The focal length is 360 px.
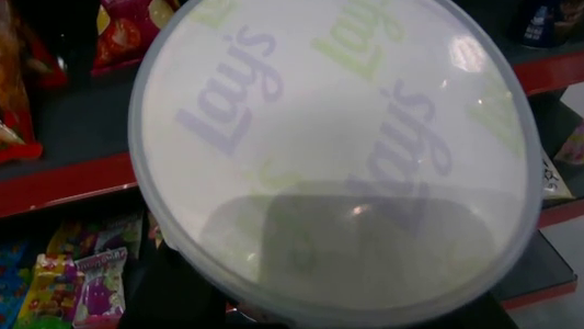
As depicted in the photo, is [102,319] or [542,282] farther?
[542,282]

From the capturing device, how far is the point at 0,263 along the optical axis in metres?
0.756

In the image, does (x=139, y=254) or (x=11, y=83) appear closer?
(x=11, y=83)

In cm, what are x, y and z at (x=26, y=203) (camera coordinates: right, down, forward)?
(-29.2, 4.3, 37.1)

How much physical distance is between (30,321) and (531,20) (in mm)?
969

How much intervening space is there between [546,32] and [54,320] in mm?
925

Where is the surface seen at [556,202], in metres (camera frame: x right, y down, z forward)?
(0.557, 0.080, 0.779)

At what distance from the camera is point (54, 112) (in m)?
0.436

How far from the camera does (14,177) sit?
36.4 cm

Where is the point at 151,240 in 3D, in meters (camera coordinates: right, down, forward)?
(-0.302, 0.166, 0.746)

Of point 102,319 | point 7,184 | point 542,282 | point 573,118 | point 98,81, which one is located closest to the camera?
point 7,184

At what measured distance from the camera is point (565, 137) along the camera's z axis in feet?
2.743

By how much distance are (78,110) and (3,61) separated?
0.093m

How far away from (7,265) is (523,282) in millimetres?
1384

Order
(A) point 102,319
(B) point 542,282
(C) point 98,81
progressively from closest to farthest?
(C) point 98,81 → (A) point 102,319 → (B) point 542,282

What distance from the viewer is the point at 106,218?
814 millimetres

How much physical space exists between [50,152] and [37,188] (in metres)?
0.042

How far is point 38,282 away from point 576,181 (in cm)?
119.0

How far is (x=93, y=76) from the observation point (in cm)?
49.2

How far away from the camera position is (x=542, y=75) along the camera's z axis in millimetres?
433

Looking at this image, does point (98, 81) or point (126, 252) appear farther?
point (126, 252)

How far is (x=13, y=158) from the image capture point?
0.373m

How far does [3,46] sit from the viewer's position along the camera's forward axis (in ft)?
1.311
